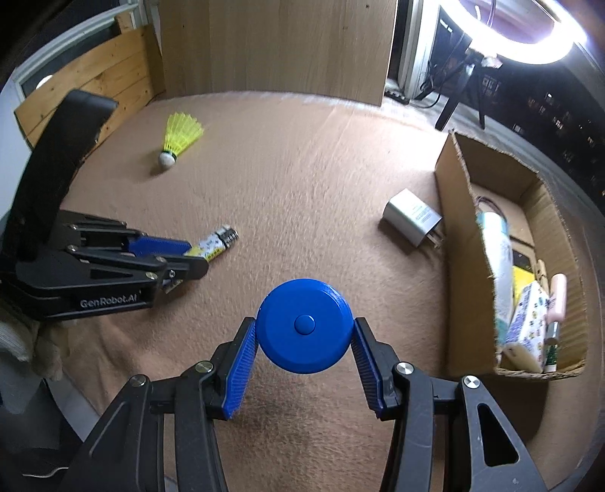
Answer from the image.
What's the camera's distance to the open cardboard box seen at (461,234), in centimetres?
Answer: 16.5 centimetres
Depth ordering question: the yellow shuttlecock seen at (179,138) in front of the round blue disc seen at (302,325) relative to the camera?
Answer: no
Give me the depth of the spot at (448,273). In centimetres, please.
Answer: 18.7 centimetres
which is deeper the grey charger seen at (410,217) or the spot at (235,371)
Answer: the grey charger seen at (410,217)
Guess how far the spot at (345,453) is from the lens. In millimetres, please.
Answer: 122 millimetres
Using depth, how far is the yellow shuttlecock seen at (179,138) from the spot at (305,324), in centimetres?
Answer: 30.5 centimetres
